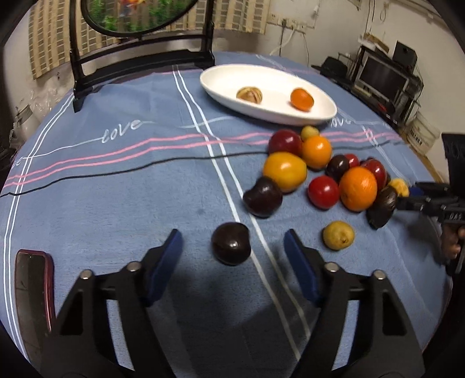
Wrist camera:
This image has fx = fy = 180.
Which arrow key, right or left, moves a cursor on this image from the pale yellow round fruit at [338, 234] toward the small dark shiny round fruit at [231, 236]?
left
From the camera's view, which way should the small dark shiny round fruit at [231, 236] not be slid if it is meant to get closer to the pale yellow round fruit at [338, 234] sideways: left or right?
left
